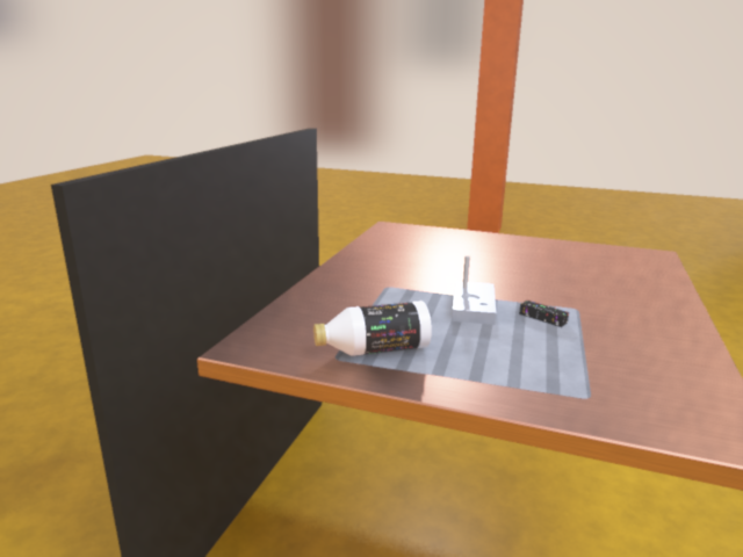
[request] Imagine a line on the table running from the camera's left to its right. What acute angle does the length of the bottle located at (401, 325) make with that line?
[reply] ~15°
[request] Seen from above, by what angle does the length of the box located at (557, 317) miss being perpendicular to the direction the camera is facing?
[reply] ~42°
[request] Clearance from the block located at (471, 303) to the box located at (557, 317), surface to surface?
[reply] ~4.1 cm
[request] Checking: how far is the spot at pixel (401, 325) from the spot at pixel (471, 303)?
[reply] ~19.4 cm
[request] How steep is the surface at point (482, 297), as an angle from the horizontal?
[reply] ~4°
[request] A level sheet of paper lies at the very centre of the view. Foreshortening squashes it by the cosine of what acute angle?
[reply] ~69°
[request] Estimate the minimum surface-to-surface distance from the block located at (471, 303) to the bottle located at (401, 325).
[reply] ~8.3 cm
